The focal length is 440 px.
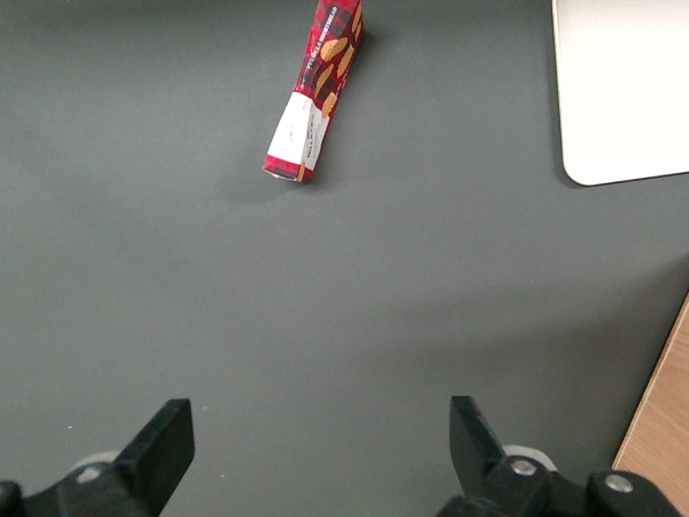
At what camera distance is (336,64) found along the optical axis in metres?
0.521

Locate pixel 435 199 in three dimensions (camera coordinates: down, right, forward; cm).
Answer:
(-7.9, 12.3, 59.3)

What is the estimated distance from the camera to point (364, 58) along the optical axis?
572 millimetres

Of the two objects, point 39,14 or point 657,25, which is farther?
point 39,14

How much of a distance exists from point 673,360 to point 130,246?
2.473 feet

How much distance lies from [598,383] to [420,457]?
27.6 centimetres

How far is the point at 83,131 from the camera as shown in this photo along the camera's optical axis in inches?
23.64

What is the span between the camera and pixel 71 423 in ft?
2.180

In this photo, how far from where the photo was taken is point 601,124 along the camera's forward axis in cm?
56.7

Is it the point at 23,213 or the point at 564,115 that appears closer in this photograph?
the point at 564,115

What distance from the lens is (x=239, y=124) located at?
0.590m

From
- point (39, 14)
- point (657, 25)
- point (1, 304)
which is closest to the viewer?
point (657, 25)

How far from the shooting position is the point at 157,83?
1.926 ft

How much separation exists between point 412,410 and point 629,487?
0.575 meters

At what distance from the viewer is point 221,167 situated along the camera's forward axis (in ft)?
1.968

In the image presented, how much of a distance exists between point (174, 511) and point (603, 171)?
0.795 m

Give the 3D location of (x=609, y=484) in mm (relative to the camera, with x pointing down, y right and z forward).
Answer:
(48, 57, 93)

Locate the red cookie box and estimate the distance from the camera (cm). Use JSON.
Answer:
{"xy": [313, 83], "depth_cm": 48.8}
